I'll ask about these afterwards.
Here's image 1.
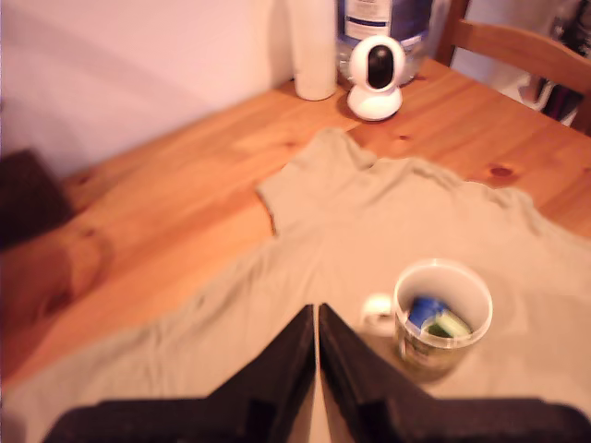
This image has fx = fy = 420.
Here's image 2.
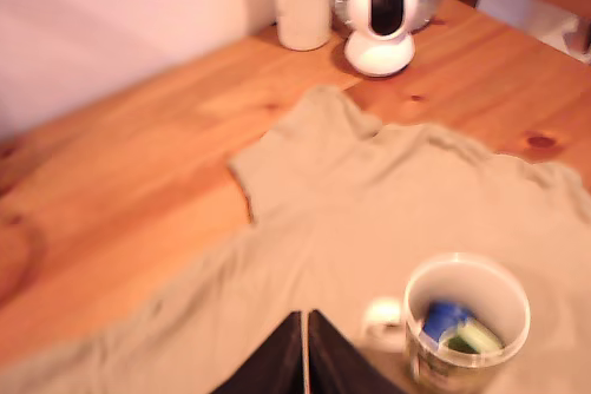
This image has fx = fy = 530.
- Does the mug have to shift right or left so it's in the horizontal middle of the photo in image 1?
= left
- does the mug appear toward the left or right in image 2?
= right
